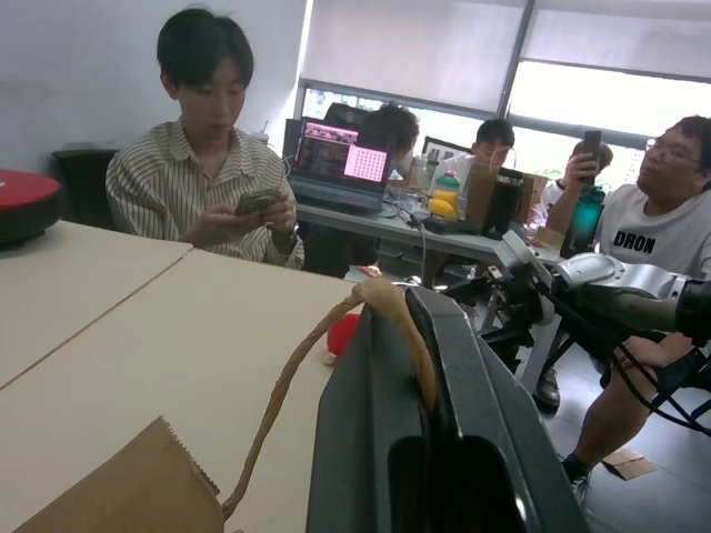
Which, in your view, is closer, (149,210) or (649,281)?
(649,281)

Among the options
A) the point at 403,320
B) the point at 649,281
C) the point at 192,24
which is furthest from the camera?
the point at 192,24

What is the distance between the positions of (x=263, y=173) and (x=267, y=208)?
172mm

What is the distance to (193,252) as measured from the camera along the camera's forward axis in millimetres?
790

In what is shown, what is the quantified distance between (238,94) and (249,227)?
0.279 m

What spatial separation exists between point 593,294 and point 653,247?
918 millimetres

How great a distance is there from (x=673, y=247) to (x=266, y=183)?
1.071 meters

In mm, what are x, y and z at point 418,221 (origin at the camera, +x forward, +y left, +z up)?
(1339, -181, 142)

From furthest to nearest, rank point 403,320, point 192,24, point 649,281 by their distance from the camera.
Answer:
point 192,24
point 649,281
point 403,320

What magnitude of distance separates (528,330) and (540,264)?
0.077 meters

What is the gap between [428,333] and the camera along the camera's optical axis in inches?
2.89

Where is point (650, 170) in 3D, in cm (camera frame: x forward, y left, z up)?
(116.0, -77.9, 26.1)

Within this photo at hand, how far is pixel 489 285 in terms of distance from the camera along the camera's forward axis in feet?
1.688

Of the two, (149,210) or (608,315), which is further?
(149,210)

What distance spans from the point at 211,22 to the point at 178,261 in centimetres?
48.0

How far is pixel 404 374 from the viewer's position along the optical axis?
65 mm

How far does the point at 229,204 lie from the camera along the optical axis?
963 mm

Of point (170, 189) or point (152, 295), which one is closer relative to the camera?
point (152, 295)

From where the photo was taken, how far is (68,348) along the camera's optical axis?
0.428 meters

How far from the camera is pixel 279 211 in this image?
34.69 inches

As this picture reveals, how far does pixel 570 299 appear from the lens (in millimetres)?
492

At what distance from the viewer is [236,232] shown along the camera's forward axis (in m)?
0.913

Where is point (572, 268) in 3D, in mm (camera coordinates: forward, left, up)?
(494, -242, 0)
